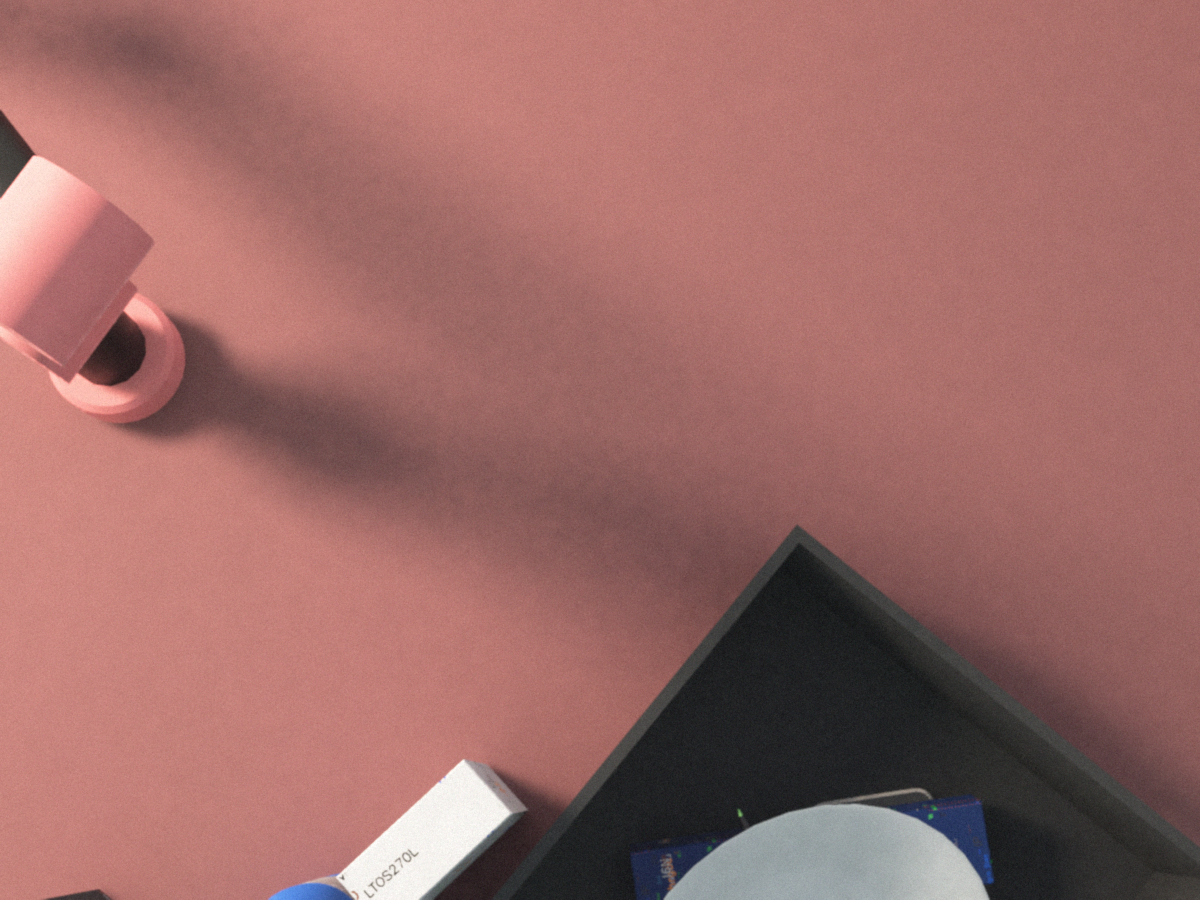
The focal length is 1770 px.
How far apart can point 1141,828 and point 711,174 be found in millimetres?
479

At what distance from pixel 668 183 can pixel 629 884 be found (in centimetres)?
44.1

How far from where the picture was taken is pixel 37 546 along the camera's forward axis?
1098 millimetres

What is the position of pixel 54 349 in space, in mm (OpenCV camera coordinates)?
(-225, -42, 729)

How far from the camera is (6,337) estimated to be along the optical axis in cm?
95.3

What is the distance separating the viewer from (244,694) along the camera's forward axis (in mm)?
1080

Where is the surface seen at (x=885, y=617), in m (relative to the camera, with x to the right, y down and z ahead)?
(0.158, 0.093, 0.980)

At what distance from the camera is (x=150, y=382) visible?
3.548 feet

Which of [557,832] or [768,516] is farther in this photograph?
[768,516]

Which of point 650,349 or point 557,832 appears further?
point 650,349

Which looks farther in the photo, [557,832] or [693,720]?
[693,720]

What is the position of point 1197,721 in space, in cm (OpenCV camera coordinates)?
(36.3, 16.5, 107.2)

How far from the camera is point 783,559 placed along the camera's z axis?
0.972m

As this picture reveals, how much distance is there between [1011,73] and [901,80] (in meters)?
0.072

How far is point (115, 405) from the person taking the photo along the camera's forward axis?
107.9 centimetres

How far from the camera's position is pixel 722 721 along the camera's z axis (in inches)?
42.18

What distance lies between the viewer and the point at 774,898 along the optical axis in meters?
0.939

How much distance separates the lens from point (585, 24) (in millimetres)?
1162

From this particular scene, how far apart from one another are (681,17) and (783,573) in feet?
1.223

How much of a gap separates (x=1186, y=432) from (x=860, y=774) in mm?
298

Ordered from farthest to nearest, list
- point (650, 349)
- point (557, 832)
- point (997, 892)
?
point (650, 349) → point (997, 892) → point (557, 832)

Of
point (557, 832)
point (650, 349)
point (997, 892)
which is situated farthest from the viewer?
point (650, 349)

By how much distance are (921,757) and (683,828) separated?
0.492ft
